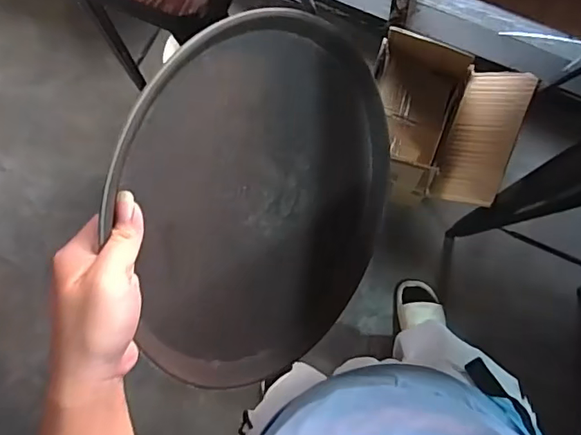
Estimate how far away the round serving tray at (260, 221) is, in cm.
47.3
